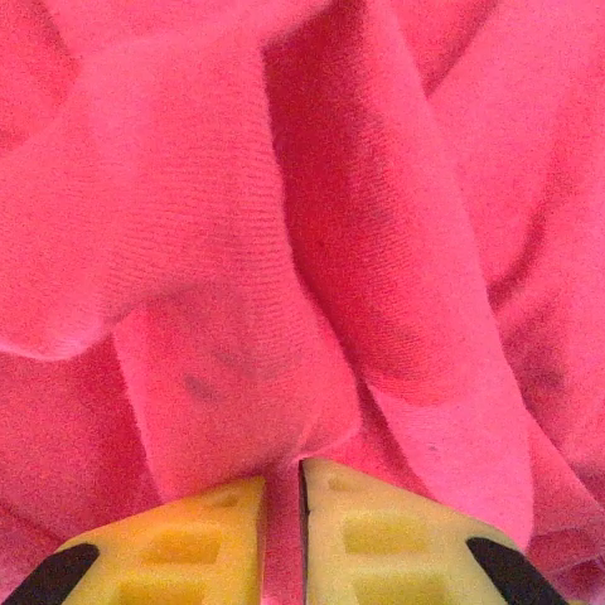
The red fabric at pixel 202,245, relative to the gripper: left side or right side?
Left
